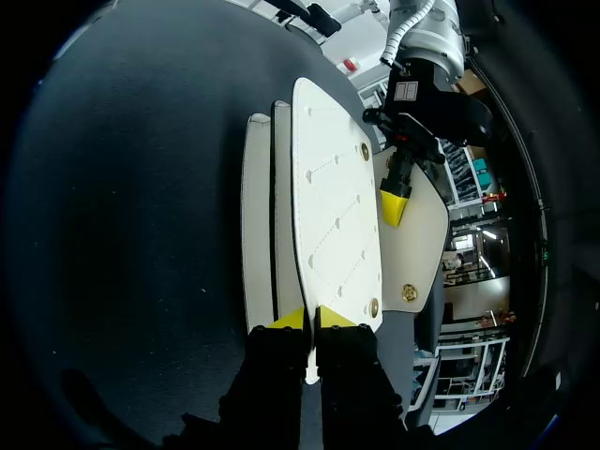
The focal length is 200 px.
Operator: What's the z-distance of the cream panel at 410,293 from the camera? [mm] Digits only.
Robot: 194
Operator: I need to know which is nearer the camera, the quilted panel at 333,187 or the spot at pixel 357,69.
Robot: quilted panel at 333,187
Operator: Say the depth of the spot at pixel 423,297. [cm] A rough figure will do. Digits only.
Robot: 18
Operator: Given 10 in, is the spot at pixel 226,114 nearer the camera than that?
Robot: Yes
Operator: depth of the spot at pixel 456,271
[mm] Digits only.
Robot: 4619
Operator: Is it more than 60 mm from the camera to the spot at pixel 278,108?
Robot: Yes
